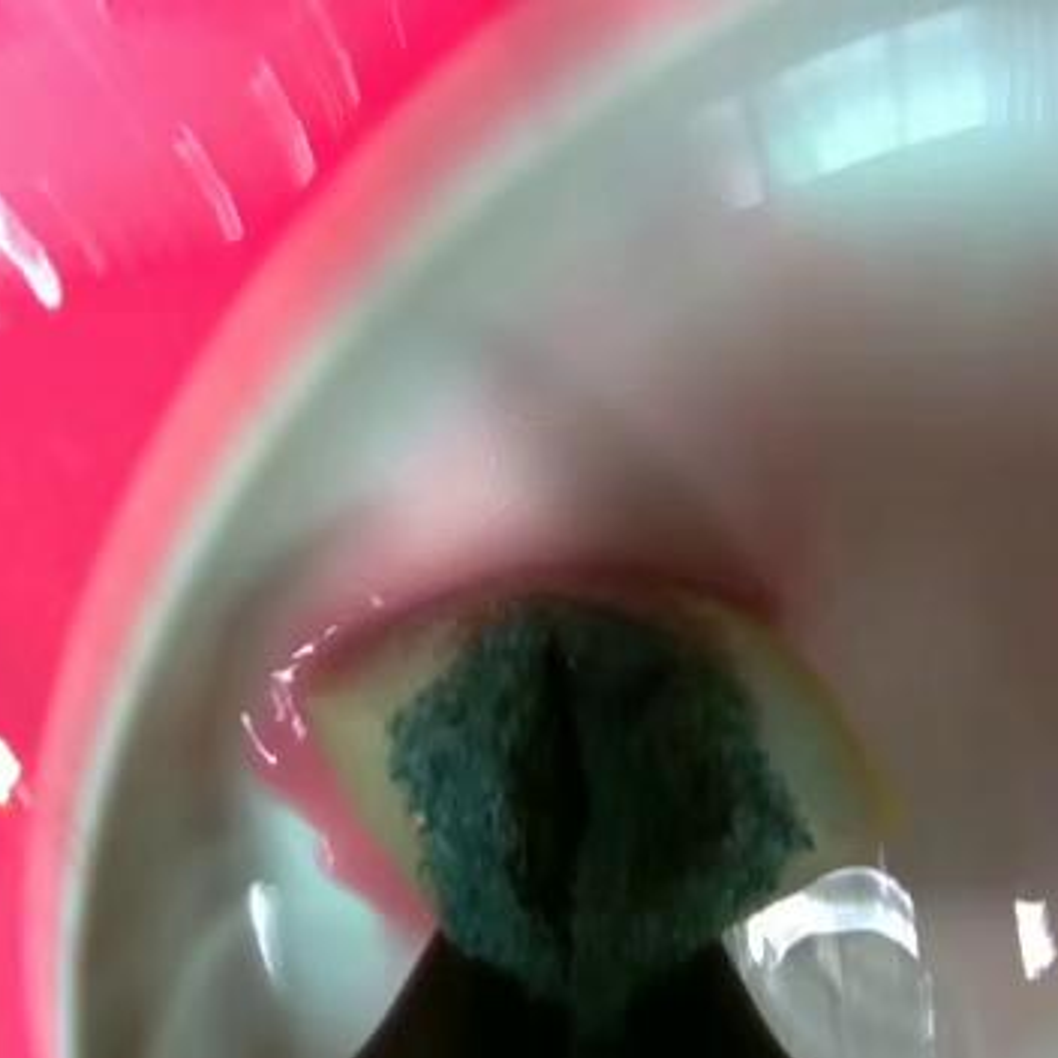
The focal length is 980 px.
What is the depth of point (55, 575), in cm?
7.9
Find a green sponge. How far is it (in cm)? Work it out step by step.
Pixel: (614, 837)
Opposite edges: (455, 940), (714, 655)
Size in pixels = √((714 - 455)² + (940 - 655)²) = 385 px
Physical size ≈ 3.2 cm
Depth = focal length × physical size / size in pixels = 980 × 3.2 / 385 = 8.1 cm
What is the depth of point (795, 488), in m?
0.093
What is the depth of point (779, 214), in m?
0.083
